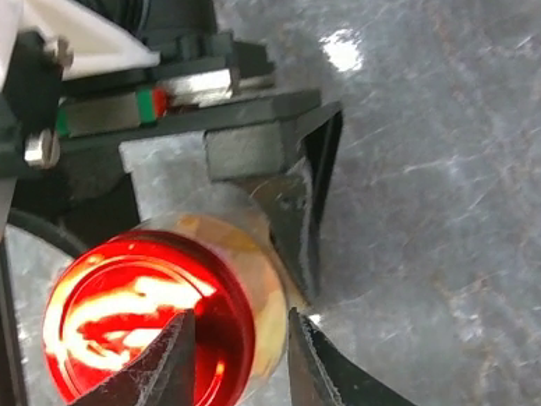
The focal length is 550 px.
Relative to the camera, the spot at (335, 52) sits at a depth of 0.274 m.
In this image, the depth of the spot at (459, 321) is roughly 0.262 m.
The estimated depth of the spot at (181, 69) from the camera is 0.128 m.
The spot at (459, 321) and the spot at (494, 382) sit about 0.034 m from each other.
